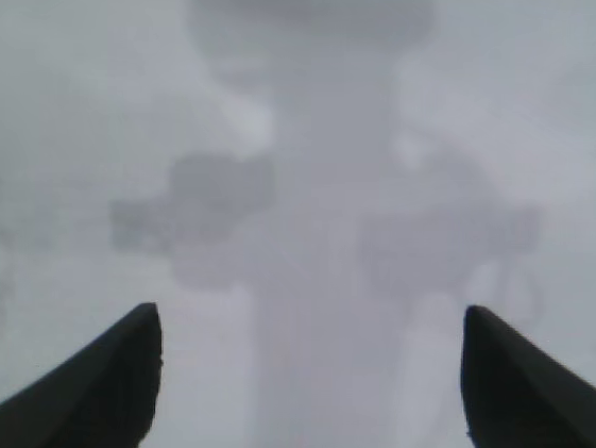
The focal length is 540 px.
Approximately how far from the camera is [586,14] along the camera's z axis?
21.0 centimetres

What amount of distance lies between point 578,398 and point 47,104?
0.656 ft

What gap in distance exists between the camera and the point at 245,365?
245 mm

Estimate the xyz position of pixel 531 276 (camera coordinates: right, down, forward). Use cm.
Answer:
(10.1, 2.3, 23.7)

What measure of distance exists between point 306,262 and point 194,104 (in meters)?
0.079

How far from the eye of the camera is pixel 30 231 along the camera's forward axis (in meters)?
0.224

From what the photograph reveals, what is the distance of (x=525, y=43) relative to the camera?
0.213m

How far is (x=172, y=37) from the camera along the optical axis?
8.10 inches

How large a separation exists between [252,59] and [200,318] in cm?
11.0

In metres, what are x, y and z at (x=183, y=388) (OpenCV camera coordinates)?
(-0.050, 0.072, 0.247)

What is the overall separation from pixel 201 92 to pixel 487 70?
0.113 m

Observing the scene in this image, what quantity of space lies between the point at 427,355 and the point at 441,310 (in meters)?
0.022

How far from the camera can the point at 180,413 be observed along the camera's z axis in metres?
0.251

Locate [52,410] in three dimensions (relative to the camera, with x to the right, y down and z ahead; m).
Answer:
(-0.035, 0.027, 0.082)

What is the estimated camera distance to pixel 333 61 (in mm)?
212

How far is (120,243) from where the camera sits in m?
0.226

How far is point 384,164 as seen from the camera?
0.224m

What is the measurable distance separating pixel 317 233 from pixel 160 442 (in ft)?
0.392
